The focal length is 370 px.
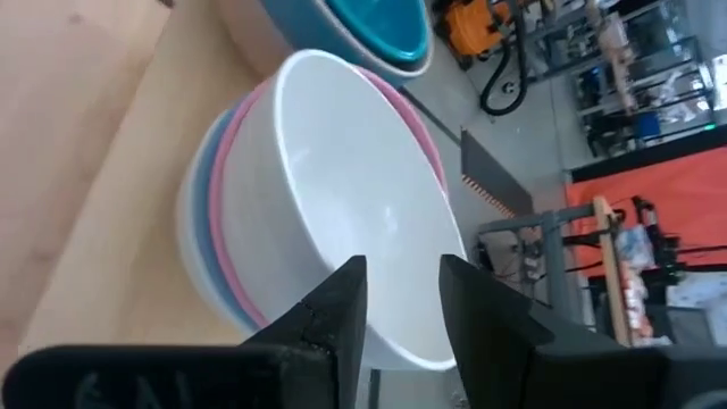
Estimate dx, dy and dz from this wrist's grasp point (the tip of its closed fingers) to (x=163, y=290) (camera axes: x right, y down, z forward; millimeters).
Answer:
(-124, 28, 96)

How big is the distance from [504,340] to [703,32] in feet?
20.08

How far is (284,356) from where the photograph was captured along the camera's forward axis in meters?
0.04

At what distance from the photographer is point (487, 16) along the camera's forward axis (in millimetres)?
2759

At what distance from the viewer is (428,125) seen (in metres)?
2.52

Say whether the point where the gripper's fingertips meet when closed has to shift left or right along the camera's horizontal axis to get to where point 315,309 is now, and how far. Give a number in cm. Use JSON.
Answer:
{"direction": "left", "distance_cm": 2.0}

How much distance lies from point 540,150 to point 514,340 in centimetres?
461.6

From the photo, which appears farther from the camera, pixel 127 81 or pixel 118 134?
pixel 127 81

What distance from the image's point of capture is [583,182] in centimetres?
457.3

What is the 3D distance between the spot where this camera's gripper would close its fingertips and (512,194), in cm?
348.4

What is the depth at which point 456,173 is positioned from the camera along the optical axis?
2.65 metres

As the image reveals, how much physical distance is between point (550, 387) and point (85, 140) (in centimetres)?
38.6

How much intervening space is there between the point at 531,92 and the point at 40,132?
4840 mm

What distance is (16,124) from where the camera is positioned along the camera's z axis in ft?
0.93

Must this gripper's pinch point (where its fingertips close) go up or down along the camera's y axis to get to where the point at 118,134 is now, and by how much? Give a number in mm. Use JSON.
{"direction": "up", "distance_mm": 59}

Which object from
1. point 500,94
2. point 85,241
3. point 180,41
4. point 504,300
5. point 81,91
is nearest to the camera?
point 504,300

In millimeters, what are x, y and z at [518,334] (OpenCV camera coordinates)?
(26, 21, 61)

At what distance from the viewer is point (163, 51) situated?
233 millimetres

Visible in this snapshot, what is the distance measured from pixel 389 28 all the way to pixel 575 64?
3878 mm

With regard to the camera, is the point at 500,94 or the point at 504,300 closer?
the point at 504,300

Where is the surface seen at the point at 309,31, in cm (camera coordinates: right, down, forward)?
(-3.2, -10.3, 21.5)

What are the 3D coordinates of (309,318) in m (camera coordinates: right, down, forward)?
(-0.010, 0.020, 0.066)

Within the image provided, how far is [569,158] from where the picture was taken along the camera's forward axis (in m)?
5.01

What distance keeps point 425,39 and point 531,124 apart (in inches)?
170.71

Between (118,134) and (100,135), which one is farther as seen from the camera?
(100,135)

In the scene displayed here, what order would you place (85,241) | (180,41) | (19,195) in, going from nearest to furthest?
(85,241)
(180,41)
(19,195)

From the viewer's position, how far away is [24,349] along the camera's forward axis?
160 millimetres
